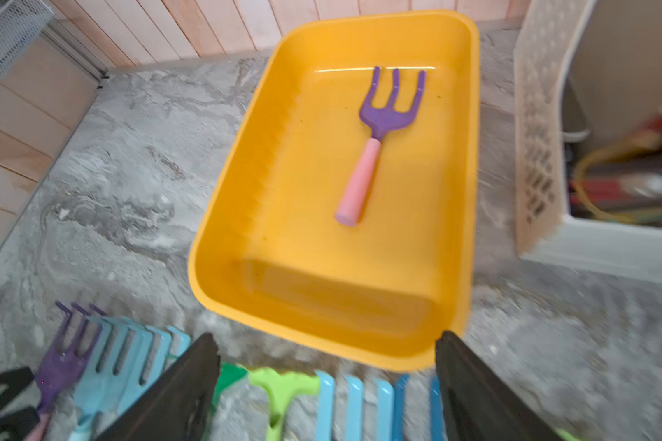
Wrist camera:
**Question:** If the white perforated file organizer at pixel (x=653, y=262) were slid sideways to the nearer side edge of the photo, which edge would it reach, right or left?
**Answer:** Right.

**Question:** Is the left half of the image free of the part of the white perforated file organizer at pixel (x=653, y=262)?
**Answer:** Yes.

